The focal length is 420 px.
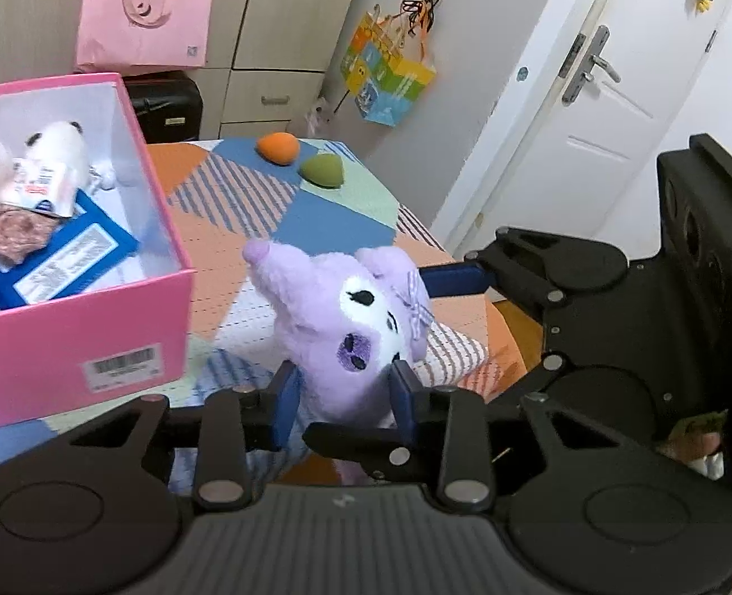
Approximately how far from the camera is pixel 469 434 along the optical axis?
84 mm

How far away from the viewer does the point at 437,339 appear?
1.277ft

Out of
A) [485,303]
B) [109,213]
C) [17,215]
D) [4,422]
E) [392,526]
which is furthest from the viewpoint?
[485,303]

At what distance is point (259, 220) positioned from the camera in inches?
16.24

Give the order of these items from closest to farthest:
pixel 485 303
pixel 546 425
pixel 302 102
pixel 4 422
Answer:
pixel 546 425 < pixel 4 422 < pixel 485 303 < pixel 302 102

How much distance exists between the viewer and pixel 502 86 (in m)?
0.789

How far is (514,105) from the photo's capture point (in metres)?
0.831

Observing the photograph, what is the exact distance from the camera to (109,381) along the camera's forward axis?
0.218 meters

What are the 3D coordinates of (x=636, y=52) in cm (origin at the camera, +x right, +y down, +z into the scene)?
(74.6, -63.8, 80.6)

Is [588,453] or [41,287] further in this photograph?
[41,287]

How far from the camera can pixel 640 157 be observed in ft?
4.119

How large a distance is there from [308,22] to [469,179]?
692mm

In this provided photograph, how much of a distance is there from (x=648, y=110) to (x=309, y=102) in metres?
1.161

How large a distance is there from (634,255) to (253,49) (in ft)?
5.251

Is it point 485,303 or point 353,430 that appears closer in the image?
point 353,430

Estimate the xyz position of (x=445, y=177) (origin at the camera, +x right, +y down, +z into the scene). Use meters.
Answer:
(0.197, -0.290, 0.978)

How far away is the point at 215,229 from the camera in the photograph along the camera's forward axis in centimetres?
38.1

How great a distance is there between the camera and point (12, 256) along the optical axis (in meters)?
0.219

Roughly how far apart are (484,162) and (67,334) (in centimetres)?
95.0

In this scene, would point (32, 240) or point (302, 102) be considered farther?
point (302, 102)

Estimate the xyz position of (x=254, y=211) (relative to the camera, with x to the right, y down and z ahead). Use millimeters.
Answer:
(-115, -89, 419)

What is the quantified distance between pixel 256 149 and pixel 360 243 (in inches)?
7.57

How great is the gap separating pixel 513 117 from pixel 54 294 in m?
0.929
